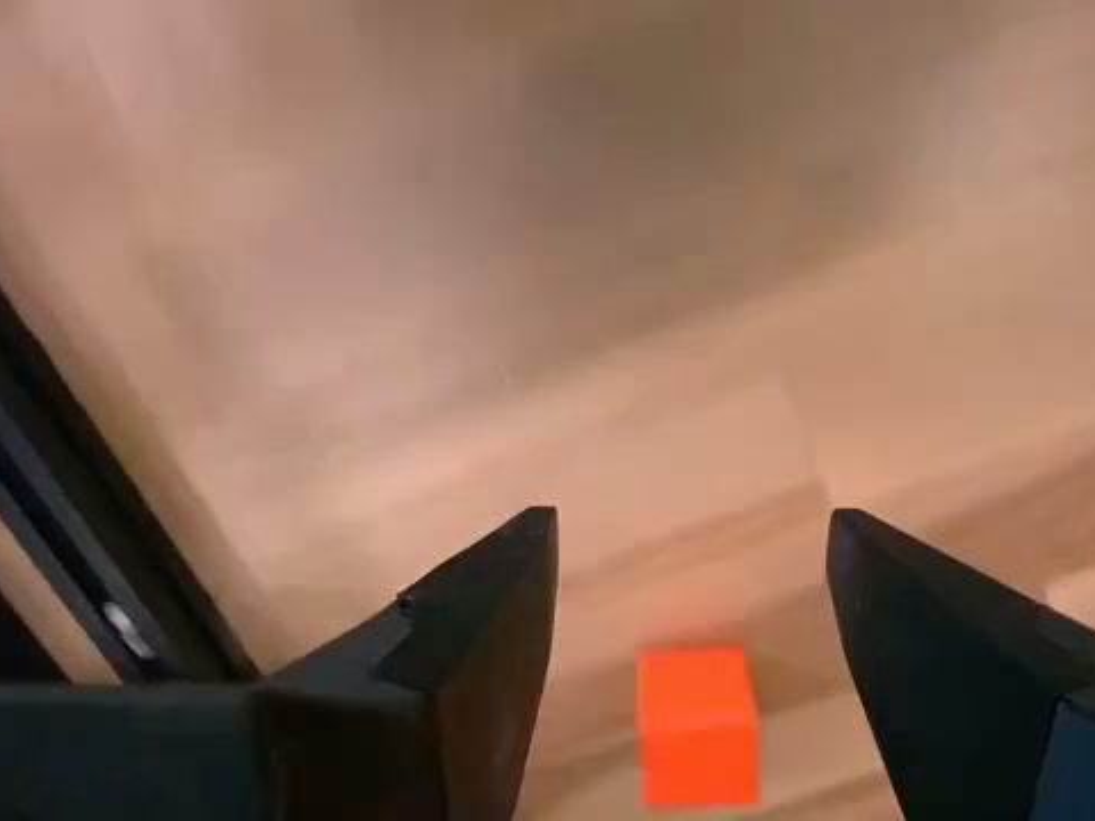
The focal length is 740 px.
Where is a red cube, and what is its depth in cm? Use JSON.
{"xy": [696, 726], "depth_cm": 19.3}
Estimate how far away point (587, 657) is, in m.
0.218
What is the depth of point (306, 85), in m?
0.170
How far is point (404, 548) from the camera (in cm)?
20.7
